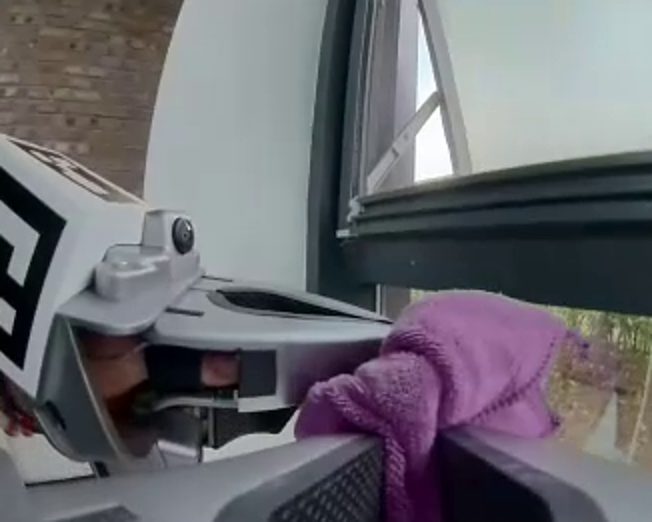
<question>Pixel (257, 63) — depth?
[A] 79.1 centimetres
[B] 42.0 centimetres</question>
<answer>B</answer>
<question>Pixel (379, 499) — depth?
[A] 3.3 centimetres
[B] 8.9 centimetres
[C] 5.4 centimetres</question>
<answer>B</answer>
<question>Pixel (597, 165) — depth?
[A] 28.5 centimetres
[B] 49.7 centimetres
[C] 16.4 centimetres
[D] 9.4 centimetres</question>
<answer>C</answer>
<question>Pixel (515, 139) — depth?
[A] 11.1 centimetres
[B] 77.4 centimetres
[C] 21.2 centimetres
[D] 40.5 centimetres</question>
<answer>D</answer>
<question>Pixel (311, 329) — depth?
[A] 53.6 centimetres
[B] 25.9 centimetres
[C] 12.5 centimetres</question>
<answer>C</answer>
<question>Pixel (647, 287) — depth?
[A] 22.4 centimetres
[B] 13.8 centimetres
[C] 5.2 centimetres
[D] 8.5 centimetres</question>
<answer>B</answer>
